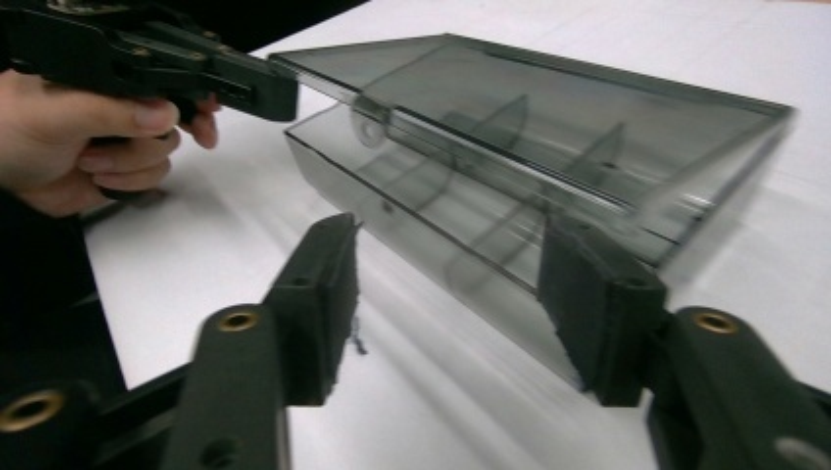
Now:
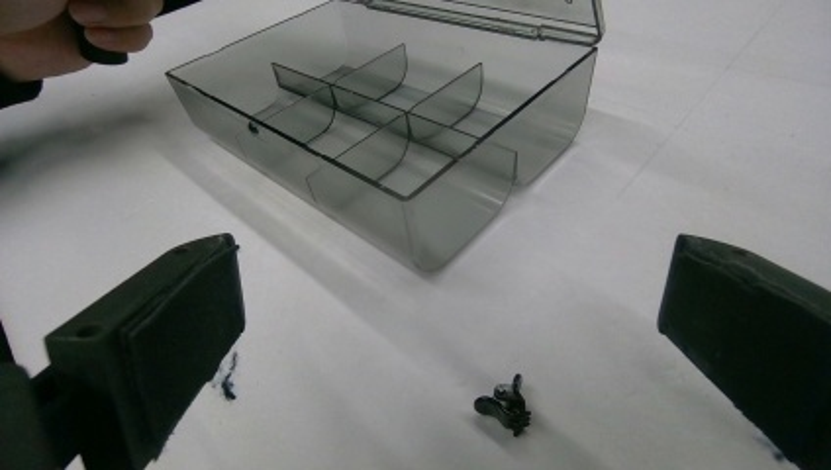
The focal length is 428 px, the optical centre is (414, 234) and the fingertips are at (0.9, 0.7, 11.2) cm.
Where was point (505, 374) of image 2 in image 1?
out of view
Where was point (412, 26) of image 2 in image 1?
[540, 78]
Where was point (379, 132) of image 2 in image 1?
[520, 209]
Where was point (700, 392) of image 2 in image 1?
out of view
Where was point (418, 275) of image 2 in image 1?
[574, 387]
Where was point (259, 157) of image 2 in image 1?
[380, 225]
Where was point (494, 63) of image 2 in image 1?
[640, 126]
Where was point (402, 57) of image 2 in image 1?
[523, 108]
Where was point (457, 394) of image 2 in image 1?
out of view
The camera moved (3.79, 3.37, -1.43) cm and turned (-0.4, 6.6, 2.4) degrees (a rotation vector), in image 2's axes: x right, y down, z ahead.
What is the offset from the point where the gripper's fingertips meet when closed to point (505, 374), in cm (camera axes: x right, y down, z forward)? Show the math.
Match in image 1: out of view, so can't triangulate
Depth by eye ≈ 13.3 cm
Right of the camera = (x - centre x) * depth / focal length = (505 - 414) * 13.3 / 428 = 2.8 cm
Down from the camera = (y - centre y) * depth / focal length = (374 - 234) * 13.3 / 428 = 4.4 cm
From the fingertips = (right, down, depth) - fingertips = (2.8, 4.4, 13.3) - (0.9, 0.7, 11.2) = (1.9, 3.7, 2.1) cm
Between the fingers? no
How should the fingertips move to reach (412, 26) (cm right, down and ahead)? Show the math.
Match in image 1: (540, 78)
Lens distortion: small
Without the rotation = (540, 78) rotated by (0.4, -6.6, -2.4) degrees = (482, 75)
Shift in x = 482 - 412 = 70 px
Pixels from centre = 482 - 414 = 68 px
Depth = (focal length * move right - pixels from centre * move ahead) / shift = (428 * 3.79 - 68 * (-1.43)) / 70 = (1622.12 - (-97.24)) / 70 = 1719.36 / 70 = 24.6 cm
Right of the camera = (x - centre x) * depth / focal length = (412 - 414) * 24.6 / 428 = -0.1 cm
Down from the camera = (y - centre y) * depth / focal length = (26 - 234) * 24.6 / 428 = -12.0 cm
From the fingertips = (right, down, depth) - fingertips = (-0.1, -12.0, 24.6) - (0.9, 0.7, 11.2) = (-1.0, -12.7, 13.4) cm
Between the fingers? no
